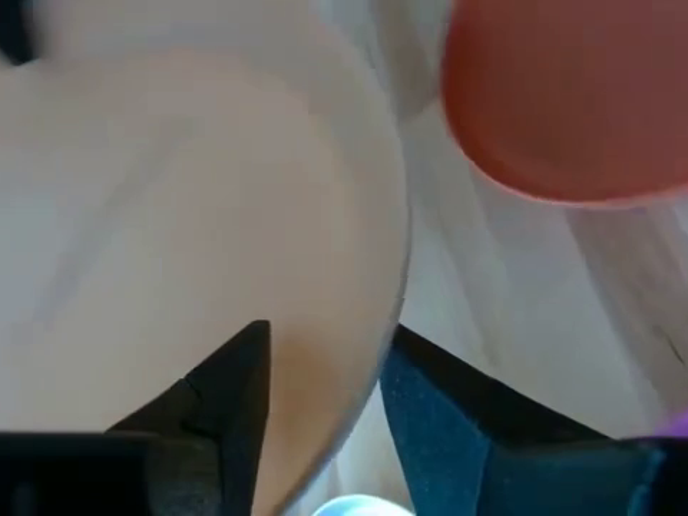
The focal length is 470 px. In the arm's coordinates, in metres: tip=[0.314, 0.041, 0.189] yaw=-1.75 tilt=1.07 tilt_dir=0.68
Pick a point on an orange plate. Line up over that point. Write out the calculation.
Orange plate: pixel (592, 86)
Spot straight below the gripper: (330, 342)
Error right in the image ≈ 0.005 m
Error up in the image ≈ 0.145 m
Image right, in the arm's axes = (cos(yaw), sin(yaw)) = (cos(-1.75), sin(-1.75)) = (-0.178, -0.984)
Image up, in the arm's axes = (-sin(yaw), cos(yaw)) = (0.984, -0.178)
Move = error right * image right + error up * image up = 0.005 * (-0.178, -0.984) + 0.145 * (0.984, -0.178) = (0.142, -0.031) m
New position = tip + move = (0.314, 0.041) + (0.142, -0.031) = (0.456, 0.010) m
Distance to move = sqrt(0.142^2 + (-0.031)^2) = 0.145 m
Lined up before moving (within 0.02 m)? 0.145 >= 0.02, so no
